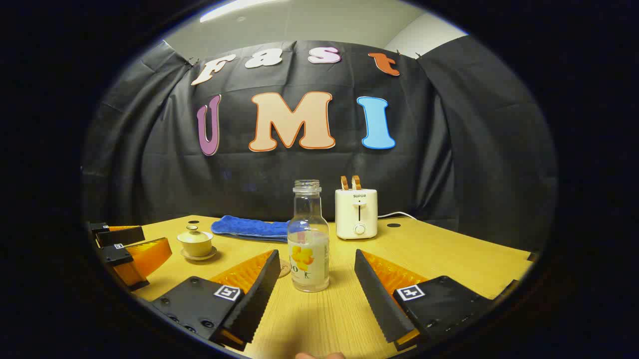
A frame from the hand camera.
The camera's distance to the white toaster at 356,212 comes out to 46.6 centimetres.
The Euclidean distance from the teacup at 196,243 to the spot at pixel 199,264 measures 6.3 centimetres.
Measured from the camera, the teacup at 196,243 is 24.7 centimetres away.
